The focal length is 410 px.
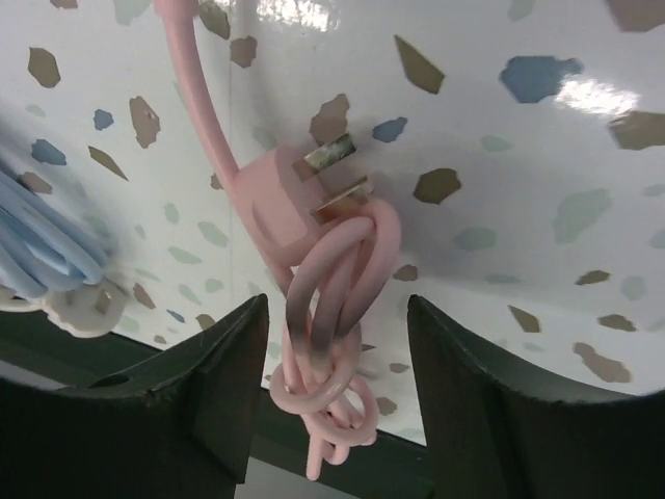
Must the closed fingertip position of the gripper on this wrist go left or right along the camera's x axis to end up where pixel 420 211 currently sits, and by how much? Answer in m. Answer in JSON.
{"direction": "right", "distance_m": 0.029}

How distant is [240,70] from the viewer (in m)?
0.125

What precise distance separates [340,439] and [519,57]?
0.539 feet

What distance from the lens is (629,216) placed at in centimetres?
12.2

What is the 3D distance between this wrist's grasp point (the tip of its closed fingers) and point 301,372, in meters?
0.031

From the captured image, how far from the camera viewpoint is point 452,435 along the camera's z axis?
0.090 metres

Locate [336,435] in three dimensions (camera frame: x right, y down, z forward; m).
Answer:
(-0.002, 0.081, 0.185)

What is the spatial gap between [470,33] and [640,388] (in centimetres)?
16.0

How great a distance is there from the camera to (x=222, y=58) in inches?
4.90

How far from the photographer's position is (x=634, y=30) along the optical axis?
0.305 feet

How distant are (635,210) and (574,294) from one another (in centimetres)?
3.9

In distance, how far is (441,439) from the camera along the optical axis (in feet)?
0.331

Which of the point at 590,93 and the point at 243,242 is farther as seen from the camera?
the point at 243,242

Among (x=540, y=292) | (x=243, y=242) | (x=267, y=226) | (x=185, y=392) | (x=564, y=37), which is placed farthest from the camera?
(x=243, y=242)

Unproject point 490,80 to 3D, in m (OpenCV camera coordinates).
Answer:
(0.040, -0.047, 0.108)

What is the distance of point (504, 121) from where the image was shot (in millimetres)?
114

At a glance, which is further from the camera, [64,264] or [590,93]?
[64,264]

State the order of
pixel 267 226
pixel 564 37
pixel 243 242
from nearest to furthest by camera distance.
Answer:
pixel 564 37 < pixel 267 226 < pixel 243 242

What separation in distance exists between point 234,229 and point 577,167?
0.418 ft

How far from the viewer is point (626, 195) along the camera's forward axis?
0.388 ft

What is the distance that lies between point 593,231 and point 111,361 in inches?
12.07

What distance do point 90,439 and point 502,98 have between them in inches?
4.58

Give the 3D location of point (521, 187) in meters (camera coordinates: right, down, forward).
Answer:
(0.056, -0.021, 0.126)

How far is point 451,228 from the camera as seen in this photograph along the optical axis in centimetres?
14.3

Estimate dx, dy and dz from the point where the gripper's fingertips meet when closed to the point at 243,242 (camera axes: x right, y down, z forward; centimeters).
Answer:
(-4.1, -2.4, 2.8)

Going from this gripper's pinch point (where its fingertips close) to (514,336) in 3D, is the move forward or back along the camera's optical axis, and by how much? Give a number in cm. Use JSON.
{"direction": "forward", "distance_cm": 2.0}

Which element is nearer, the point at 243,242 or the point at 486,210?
the point at 486,210
